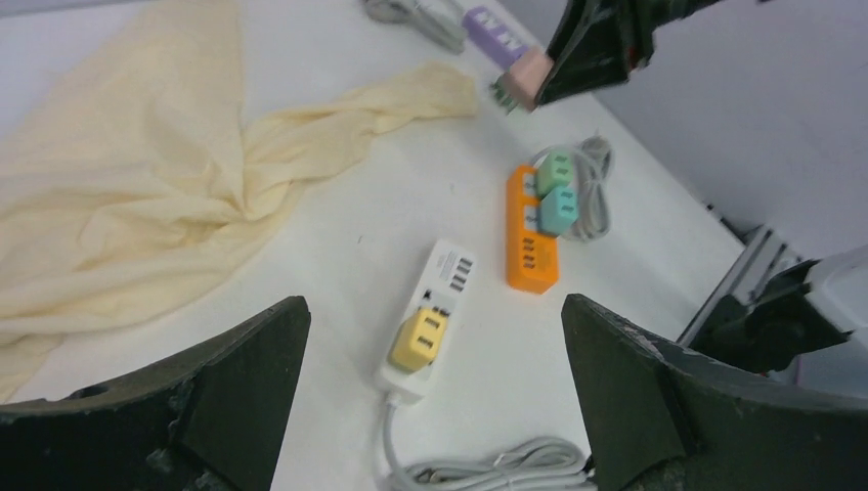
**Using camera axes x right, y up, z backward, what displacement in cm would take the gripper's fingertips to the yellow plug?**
(-1.6, -5.6, -18.7)

